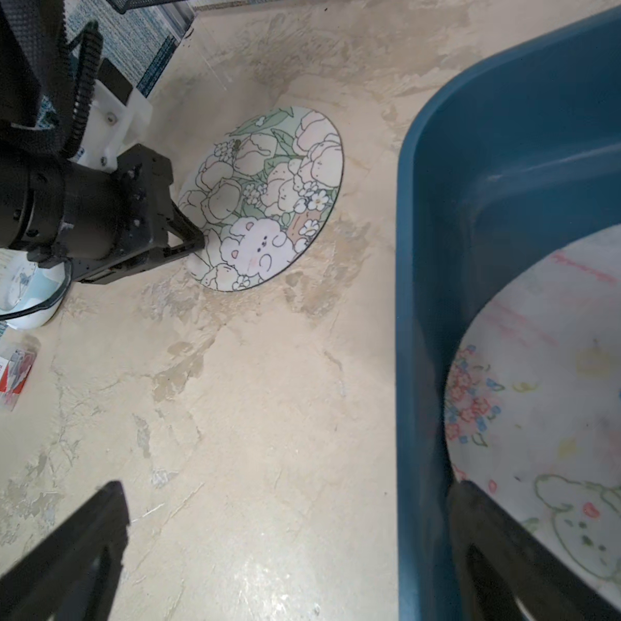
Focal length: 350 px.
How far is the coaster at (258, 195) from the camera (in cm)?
30.6
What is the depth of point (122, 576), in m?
0.26
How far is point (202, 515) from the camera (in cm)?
24.6
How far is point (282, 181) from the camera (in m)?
0.31
